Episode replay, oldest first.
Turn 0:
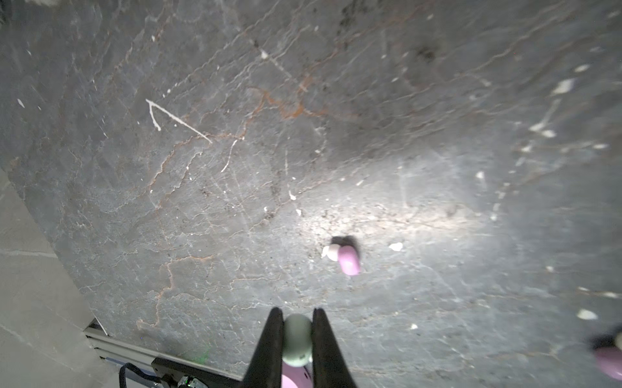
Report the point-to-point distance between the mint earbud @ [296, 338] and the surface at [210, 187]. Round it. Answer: About 6 in.
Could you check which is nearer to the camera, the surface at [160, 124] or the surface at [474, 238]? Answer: The surface at [474, 238].
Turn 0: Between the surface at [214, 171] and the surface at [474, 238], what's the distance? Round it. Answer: About 8 in.
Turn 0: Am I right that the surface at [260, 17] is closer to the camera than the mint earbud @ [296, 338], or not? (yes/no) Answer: No.
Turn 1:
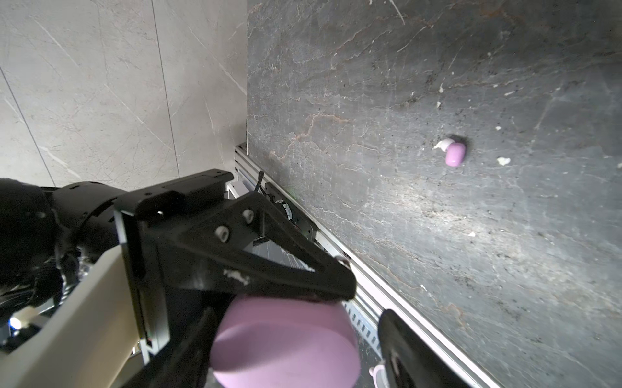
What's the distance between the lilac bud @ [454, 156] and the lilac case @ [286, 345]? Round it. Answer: About 9 in.
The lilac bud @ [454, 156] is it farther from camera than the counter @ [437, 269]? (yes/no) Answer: No.
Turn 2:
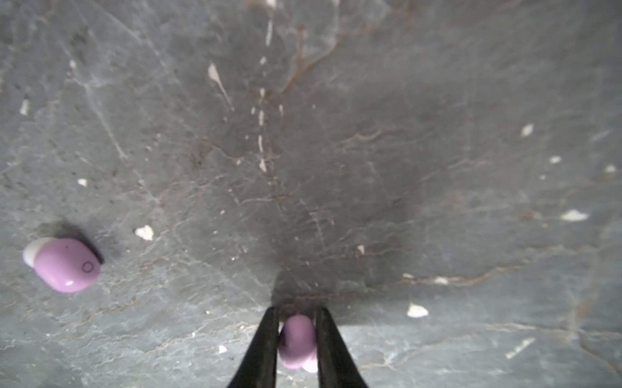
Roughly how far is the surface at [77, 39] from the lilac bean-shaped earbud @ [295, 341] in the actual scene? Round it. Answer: About 5 in.
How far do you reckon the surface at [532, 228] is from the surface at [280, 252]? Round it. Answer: About 3 in.
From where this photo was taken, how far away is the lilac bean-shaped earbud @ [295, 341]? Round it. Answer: About 3 in.
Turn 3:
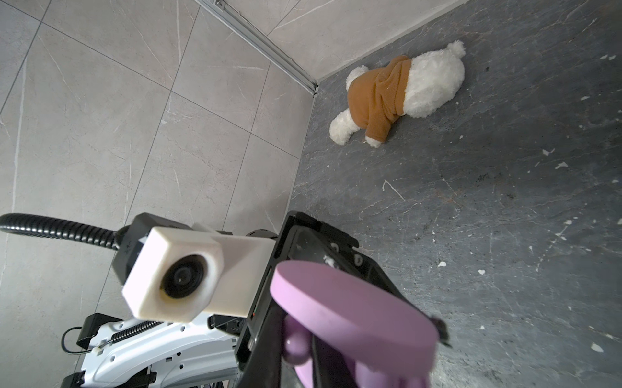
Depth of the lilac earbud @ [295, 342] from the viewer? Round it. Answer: About 3 in.
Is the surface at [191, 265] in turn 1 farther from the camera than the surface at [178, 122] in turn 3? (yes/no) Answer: No.
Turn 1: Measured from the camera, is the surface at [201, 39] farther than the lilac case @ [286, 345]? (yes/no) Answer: Yes.
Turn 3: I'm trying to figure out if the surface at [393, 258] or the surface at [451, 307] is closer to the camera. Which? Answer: The surface at [451, 307].
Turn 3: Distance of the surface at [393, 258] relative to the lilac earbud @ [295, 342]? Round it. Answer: About 16 in.
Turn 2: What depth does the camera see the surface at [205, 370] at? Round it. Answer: About 5 in.
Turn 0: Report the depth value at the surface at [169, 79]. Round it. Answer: About 7 in.
